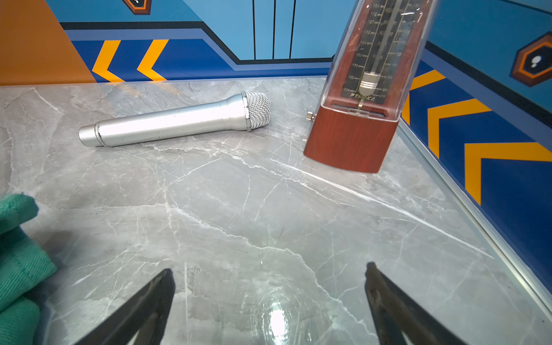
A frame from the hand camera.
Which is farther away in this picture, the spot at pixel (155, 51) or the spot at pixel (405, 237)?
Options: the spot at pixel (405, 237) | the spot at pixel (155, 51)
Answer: the spot at pixel (155, 51)
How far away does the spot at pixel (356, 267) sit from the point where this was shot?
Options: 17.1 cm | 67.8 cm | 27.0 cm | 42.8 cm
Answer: 17.1 cm
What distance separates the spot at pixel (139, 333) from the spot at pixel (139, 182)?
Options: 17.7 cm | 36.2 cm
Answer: 17.7 cm
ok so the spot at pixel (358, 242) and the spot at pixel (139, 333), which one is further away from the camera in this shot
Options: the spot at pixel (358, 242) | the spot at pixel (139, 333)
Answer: the spot at pixel (358, 242)
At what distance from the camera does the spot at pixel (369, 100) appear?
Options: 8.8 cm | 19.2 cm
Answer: 19.2 cm
